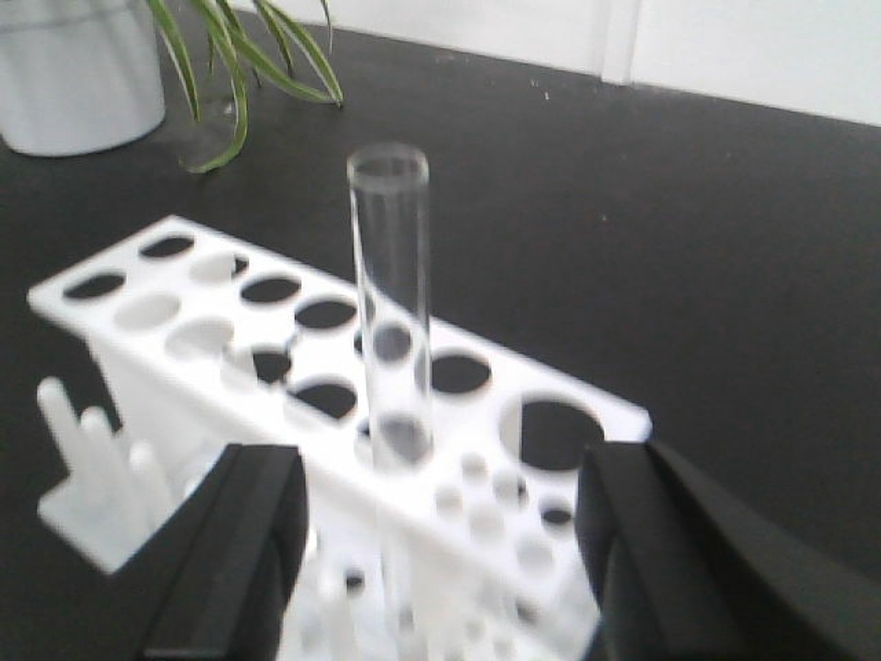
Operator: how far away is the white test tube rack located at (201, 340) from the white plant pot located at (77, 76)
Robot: 0.388 m
